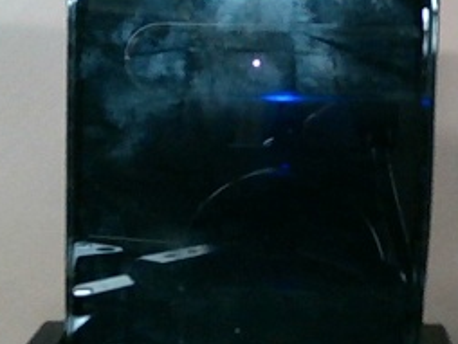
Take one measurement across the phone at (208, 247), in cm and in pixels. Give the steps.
Actual size ≈ 7.3 cm
Edges: (67, 246), (426, 251)
Size in pixels = √((426 − 67)² + (251 − 246)²) = 359 px
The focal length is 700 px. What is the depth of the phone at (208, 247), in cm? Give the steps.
Distance from the camera = focal length × actual size ÷ size in pixels = 700 × 7.3 ÷ 359 = 14.2 cm
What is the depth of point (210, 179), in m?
0.142
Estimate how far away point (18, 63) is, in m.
0.225
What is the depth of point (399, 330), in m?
0.141
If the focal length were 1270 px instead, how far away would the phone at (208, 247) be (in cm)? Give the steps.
Distance from the camera = focal length × actual size ÷ size in pixels = 1270 × 7.3 ÷ 359 = 25.8 cm
